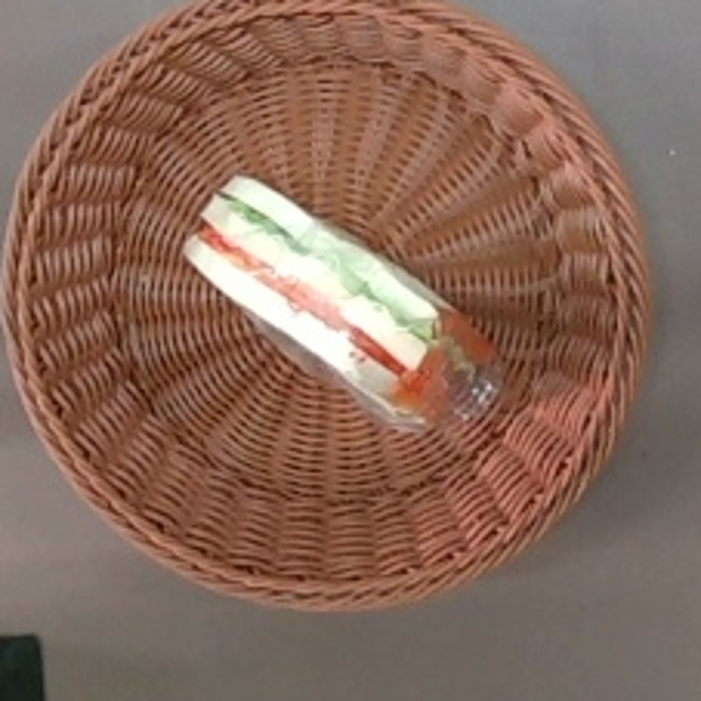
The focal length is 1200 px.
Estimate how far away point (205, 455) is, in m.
0.60
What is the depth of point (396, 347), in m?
0.48
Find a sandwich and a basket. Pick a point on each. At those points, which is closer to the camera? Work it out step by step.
Sandwich: pixel (344, 301), depth ≈ 49.7 cm
Basket: pixel (103, 436), depth ≈ 57.1 cm
Depths: 49.7 < 57.1
Closer to the camera: sandwich
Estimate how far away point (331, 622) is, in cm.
62.3
